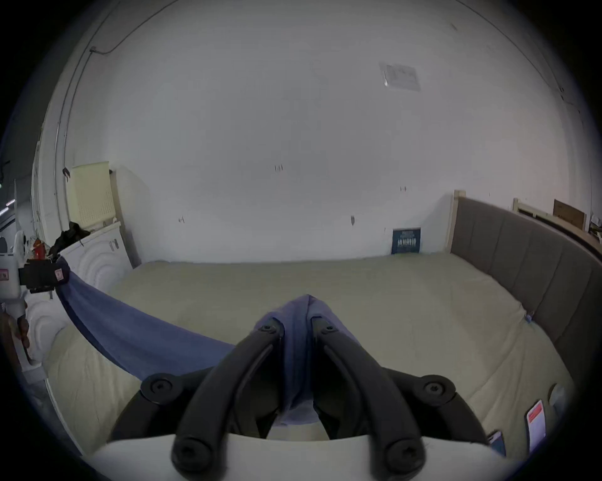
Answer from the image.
[request] What distance is there between the surface at <444, 147> and the surface at <284, 266>, in millimetres? Roughly is fine. Number only.
[reply] 1074
[request] Of the surface at <444, 147> and the surface at <145, 276>, which has the smaller depth?
[reply] surface at <444, 147>
[request] Which one is closer to the lens, the surface at <284, 266> or the surface at <196, 297>, in this image?
[reply] surface at <196, 297>
